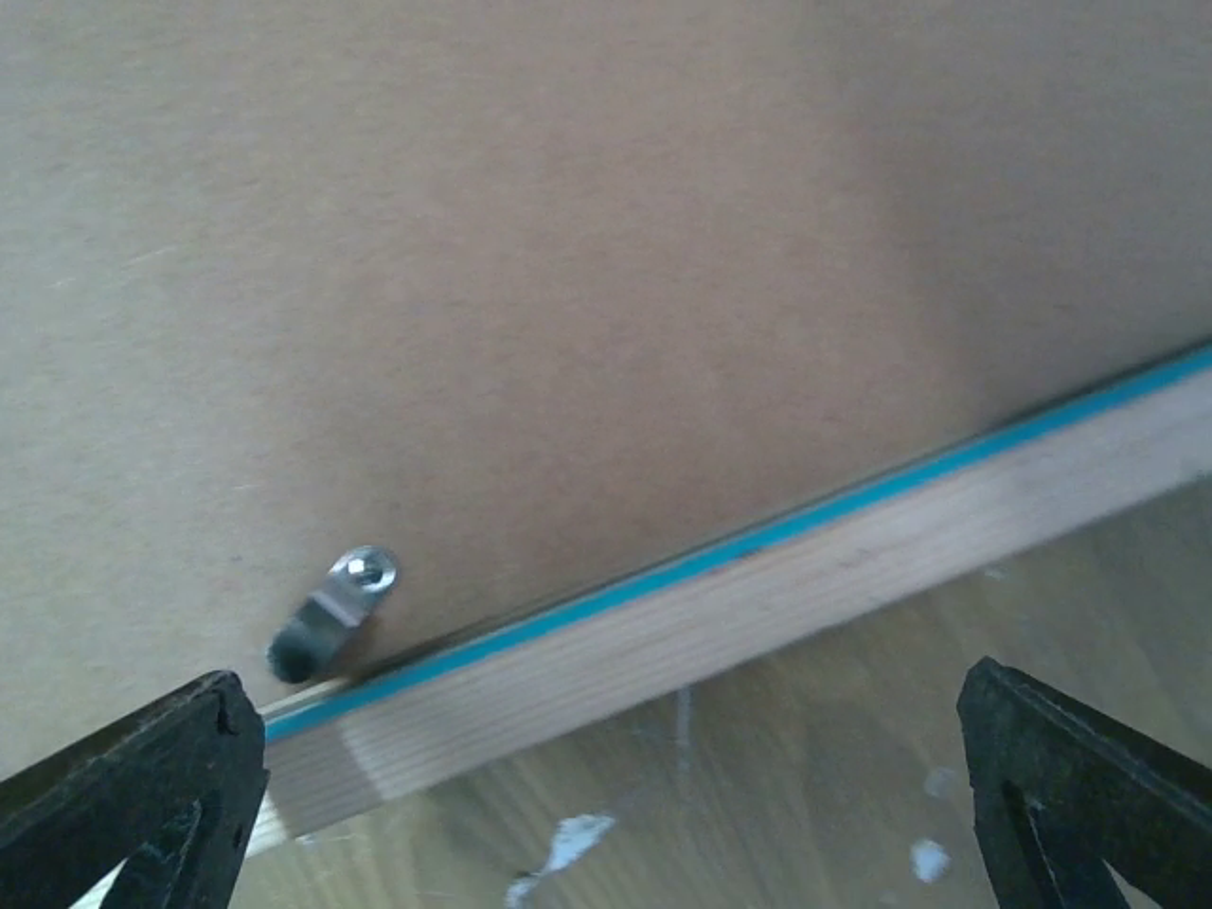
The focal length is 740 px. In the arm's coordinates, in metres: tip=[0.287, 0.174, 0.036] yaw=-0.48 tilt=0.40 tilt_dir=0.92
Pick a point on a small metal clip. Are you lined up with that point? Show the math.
Small metal clip: pixel (355, 586)
Spot straight below the gripper: (603, 661)
Error right in the picture ≈ -0.039 m
Error up in the picture ≈ 0.011 m
Picture right, in the arm's axes = (cos(yaw), sin(yaw)) = (cos(-0.48), sin(-0.48)) = (0.887, -0.462)
Picture up, in the arm's axes = (-sin(yaw), cos(yaw)) = (0.462, 0.887)
Move = error right × picture right + error up × picture up = -0.039 × (0.887, -0.462) + 0.011 × (0.462, 0.887) = (-0.030, 0.028) m
Goal = tip + move = (0.287, 0.174) + (-0.030, 0.028) = (0.257, 0.202) m
Length of the move = √((-0.030)² + 0.028²) = 0.041 m
Lined up (within 0.02 m)? 0.041 ≥ 0.02, so no
